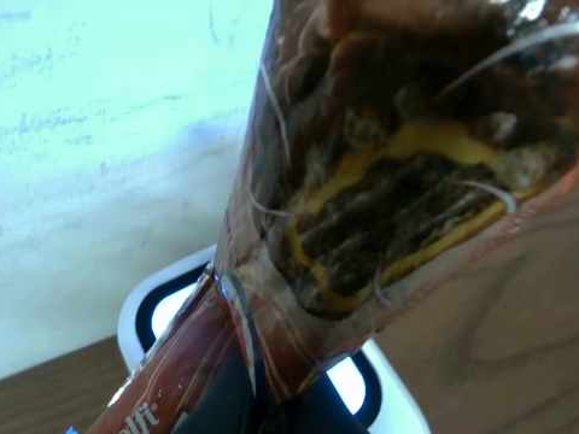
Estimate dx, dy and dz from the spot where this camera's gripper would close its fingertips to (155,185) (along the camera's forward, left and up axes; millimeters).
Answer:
(84, 56, 49)

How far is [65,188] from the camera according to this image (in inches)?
6.32

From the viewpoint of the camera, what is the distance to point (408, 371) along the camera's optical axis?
217 mm

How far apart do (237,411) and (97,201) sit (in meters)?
0.140

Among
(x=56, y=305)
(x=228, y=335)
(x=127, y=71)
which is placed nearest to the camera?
(x=228, y=335)

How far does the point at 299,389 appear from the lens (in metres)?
0.067

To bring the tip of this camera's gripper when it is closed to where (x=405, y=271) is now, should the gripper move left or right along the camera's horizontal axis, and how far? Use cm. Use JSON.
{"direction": "right", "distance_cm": 2.4}

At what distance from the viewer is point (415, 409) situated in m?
0.141

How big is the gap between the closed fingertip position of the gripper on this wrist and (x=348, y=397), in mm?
63

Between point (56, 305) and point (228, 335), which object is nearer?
point (228, 335)

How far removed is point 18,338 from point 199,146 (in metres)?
0.143

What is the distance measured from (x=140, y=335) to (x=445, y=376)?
0.163 meters

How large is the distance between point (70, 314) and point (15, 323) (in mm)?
26

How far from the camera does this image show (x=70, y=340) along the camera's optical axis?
0.711 feet

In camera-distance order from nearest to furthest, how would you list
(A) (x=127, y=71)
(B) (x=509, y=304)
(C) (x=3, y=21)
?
(C) (x=3, y=21) < (A) (x=127, y=71) < (B) (x=509, y=304)

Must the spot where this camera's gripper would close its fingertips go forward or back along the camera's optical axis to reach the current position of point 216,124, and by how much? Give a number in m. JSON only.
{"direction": "forward", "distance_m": 0.079}

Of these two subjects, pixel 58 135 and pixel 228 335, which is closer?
pixel 228 335

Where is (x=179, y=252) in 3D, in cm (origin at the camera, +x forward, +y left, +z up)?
(21.0, 6.0, -1.9)

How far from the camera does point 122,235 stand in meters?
0.188

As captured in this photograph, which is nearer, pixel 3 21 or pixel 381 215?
pixel 381 215

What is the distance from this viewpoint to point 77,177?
0.525 ft

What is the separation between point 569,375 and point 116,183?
0.821ft

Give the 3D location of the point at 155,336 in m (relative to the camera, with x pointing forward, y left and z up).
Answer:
(0.138, 0.048, -0.043)

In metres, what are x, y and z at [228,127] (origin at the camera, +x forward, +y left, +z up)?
(0.177, 0.028, 0.041)

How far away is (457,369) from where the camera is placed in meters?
0.217

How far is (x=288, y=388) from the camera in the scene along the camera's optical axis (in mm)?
71
